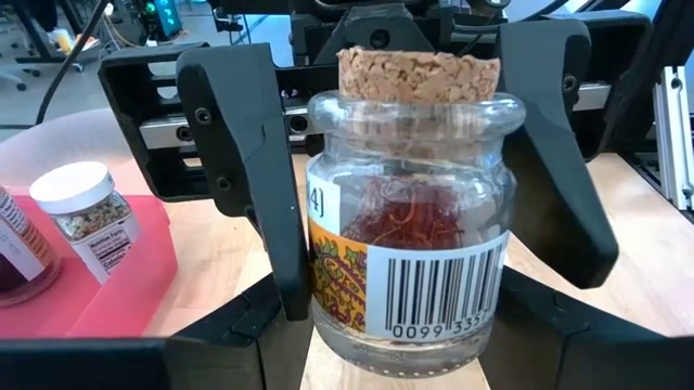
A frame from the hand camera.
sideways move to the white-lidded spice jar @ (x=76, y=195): Left 0.184 meters
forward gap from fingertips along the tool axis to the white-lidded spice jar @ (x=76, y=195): 0.111 meters
